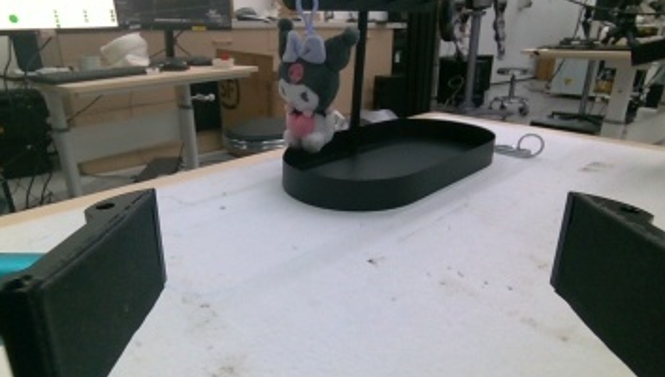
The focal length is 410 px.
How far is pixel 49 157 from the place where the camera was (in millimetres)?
2336

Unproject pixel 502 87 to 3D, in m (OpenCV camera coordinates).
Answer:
(1.702, -1.015, 4.160)

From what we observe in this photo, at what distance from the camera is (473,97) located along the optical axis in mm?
3727

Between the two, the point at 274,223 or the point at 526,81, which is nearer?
the point at 274,223

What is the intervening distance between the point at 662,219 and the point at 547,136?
0.941 feet

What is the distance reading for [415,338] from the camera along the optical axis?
218 millimetres

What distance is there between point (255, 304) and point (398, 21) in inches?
139.32

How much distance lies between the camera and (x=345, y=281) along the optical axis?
0.873ft

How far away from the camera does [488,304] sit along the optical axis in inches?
9.72

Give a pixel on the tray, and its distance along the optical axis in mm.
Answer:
(407, 180), 371 mm

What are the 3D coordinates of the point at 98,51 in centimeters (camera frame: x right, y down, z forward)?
(-105.6, -61.8, 179.2)

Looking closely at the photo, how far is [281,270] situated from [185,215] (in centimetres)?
12.7

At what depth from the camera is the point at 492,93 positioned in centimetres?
412.1

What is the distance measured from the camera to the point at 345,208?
36.6 centimetres

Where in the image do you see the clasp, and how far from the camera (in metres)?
(524, 146), 0.578 metres

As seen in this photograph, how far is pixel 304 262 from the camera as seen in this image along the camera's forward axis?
28.6cm

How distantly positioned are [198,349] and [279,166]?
297 millimetres

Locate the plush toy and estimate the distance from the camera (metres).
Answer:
(311,91), 0.403 metres

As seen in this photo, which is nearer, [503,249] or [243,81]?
[503,249]

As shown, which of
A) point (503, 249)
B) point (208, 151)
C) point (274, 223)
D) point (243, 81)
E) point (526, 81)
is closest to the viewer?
point (503, 249)
